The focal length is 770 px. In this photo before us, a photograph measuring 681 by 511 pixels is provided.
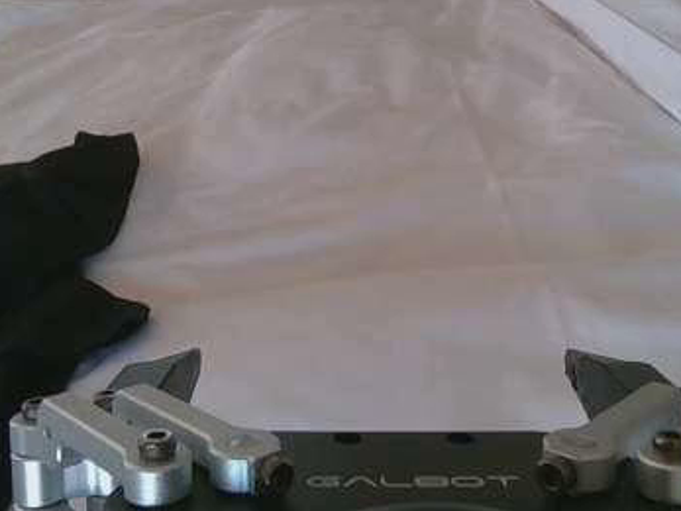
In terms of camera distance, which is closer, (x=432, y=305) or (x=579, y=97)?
(x=432, y=305)

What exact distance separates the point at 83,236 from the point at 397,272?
22.4 centimetres

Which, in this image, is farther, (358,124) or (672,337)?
(358,124)

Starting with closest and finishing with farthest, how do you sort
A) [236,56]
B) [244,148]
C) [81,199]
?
[81,199] → [244,148] → [236,56]

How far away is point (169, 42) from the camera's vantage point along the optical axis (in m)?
1.043

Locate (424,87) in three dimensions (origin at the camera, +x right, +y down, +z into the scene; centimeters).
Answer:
(8.4, -16.7, 75.3)

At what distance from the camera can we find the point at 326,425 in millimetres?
350

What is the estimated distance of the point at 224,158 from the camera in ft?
2.150

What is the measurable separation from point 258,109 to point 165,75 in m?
0.211

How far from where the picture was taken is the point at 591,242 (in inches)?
18.26

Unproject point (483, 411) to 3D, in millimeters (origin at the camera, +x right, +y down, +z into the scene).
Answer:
(63, 69, 347)

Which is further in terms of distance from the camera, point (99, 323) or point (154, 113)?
point (154, 113)

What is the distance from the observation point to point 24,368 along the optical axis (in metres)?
0.402

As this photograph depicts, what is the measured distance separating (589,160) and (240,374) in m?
0.317

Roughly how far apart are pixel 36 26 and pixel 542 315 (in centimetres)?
110.1

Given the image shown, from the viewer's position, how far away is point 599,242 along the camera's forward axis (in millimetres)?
462

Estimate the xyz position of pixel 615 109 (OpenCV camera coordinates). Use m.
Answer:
(0.233, -0.124, 0.639)

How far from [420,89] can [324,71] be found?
0.400 feet

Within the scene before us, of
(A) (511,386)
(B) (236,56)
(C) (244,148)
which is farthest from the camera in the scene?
(B) (236,56)

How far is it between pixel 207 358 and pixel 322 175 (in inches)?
9.33

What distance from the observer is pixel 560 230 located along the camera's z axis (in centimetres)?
48.2

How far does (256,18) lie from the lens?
1127mm

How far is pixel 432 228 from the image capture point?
50.7cm
